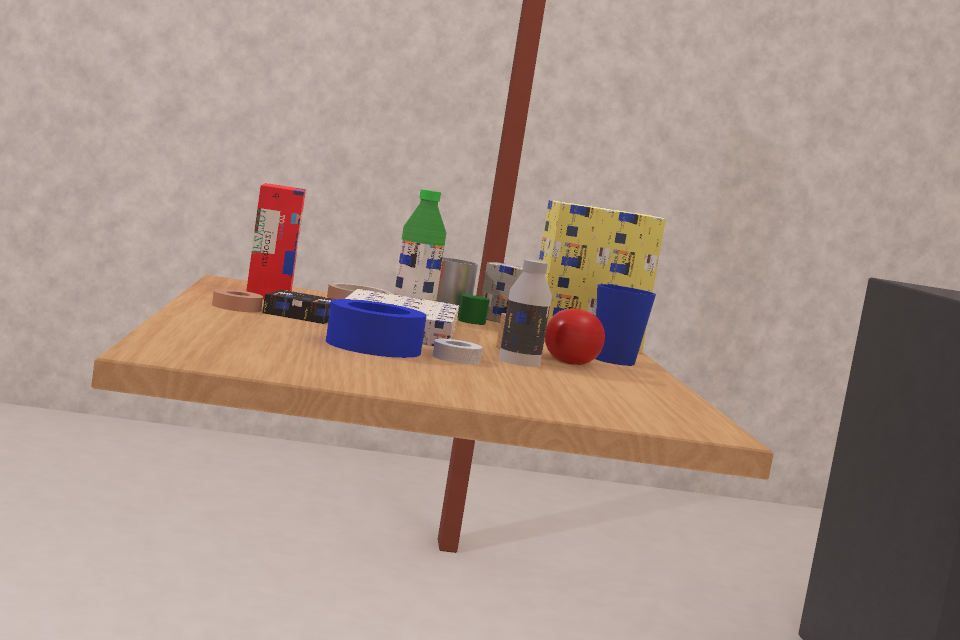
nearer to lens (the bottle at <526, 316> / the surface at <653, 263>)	The bottle at <526, 316>.
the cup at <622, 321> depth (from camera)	1.66m.
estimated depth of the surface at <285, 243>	1.75m.
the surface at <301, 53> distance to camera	4.18m.
